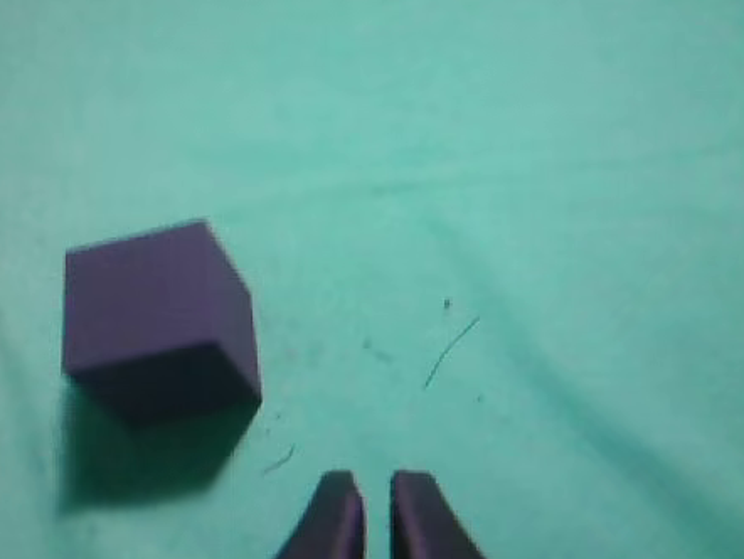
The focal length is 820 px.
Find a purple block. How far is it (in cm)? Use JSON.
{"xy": [160, 337], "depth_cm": 27.6}
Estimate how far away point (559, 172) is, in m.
0.351
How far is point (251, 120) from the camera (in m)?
0.401
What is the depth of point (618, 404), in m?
0.291
